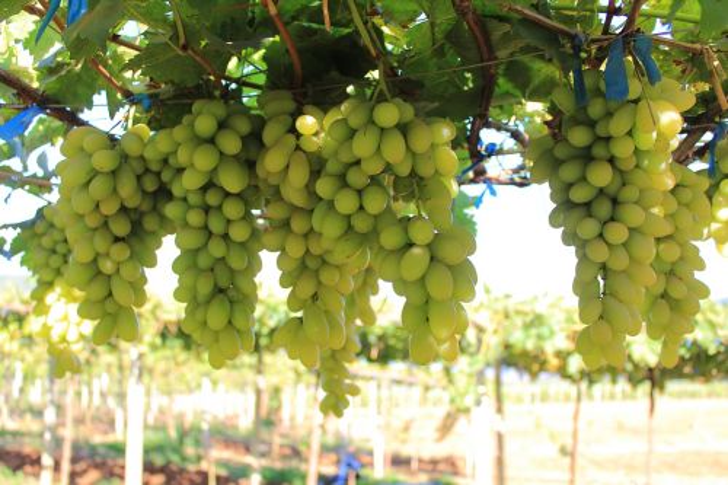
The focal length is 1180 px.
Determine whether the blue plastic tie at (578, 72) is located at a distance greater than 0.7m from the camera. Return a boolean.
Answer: True
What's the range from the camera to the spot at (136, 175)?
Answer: It's about 1.40m away.
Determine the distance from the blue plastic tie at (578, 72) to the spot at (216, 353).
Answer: ~0.52m
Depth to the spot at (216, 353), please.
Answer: About 1.36m.
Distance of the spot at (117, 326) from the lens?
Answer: Approximately 1.42m.
